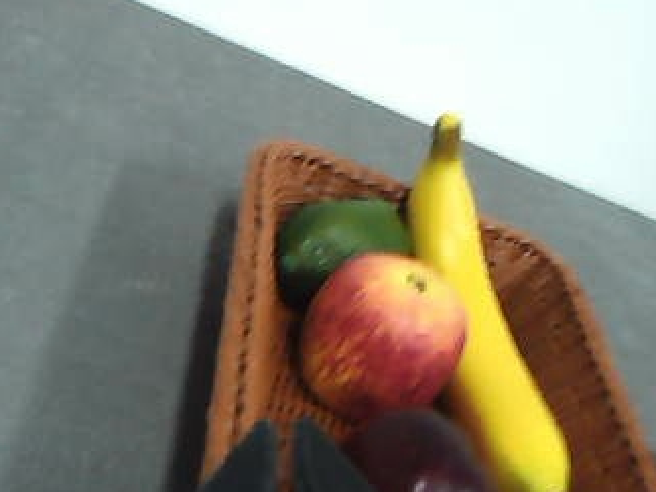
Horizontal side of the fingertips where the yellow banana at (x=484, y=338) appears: right
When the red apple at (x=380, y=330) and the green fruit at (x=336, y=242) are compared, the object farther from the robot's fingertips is the green fruit.
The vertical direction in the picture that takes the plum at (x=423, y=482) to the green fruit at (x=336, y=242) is up.
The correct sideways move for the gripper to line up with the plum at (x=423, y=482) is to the right.
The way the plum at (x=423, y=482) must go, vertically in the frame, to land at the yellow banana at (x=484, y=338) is up.
